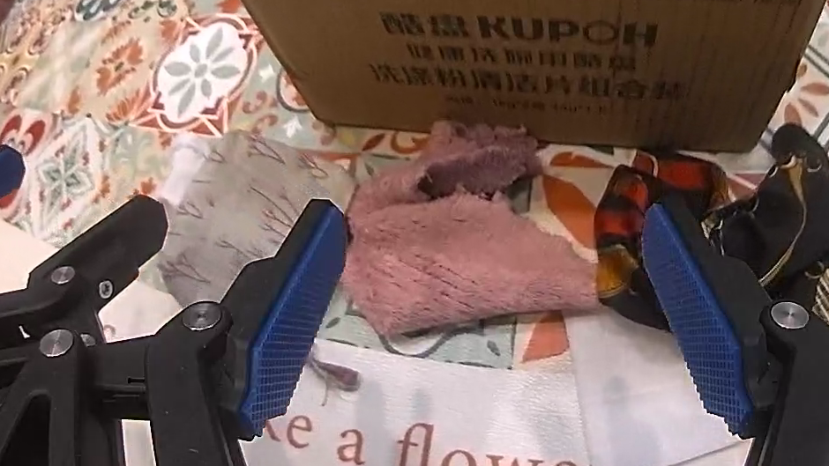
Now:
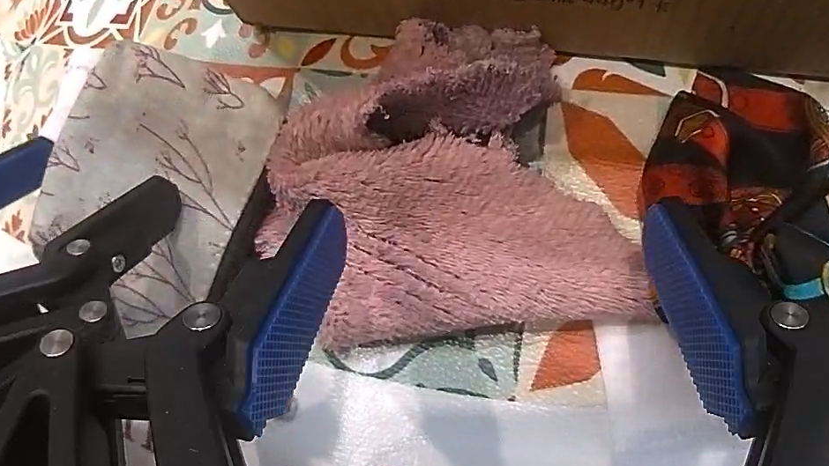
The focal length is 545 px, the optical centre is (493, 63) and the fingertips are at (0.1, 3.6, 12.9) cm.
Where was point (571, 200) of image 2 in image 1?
[547, 234]
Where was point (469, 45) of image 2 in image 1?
[480, 137]
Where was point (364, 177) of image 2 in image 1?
[415, 219]
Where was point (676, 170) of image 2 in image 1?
[613, 214]
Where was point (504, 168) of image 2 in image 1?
[503, 213]
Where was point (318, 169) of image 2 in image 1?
[384, 215]
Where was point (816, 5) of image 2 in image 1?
[705, 103]
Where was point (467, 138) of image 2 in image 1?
[479, 195]
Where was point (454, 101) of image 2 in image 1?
[471, 172]
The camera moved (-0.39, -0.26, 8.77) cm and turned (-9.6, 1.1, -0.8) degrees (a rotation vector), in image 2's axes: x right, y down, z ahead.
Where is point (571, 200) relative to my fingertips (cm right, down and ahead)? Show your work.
Same point in image 1: (547, 234)
Lens distortion: too large to triangulate
Depth ~ 14.4 cm
Right of the camera = (x - centre x) * depth / focal length = (571 - 493) * 14.4 / 545 = 2.1 cm
Down from the camera = (y - centre y) * depth / focal length = (200 - 63) * 14.4 / 545 = 3.6 cm
From the fingertips = (right, down, depth) - fingertips = (2.1, 3.6, 14.4) - (0.1, 3.6, 12.9) = (2.0, 0.0, 1.5) cm
Between the fingers? maybe
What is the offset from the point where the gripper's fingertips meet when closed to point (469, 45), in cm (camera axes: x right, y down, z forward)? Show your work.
Same point in image 1: (480, 137)
Lens distortion: small
Without the rotation = (480, 137) rotated by (9.6, -1.1, 0.8) degrees = (469, 45)
Parallax in x = 469 - 469 = 0 px, too small to triangulate
Depth ~ 16.5 cm
Right of the camera = (x - centre x) * depth / focal length = (469 - 493) * 16.5 / 545 = -0.7 cm
Down from the camera = (y - centre y) * depth / focal length = (45 - 63) * 16.5 / 545 = -0.5 cm
From the fingertips = (right, down, depth) - fingertips = (-0.7, -0.5, 16.5) - (0.1, 3.6, 12.9) = (-0.8, -4.1, 3.6) cm
Between the fingers? no
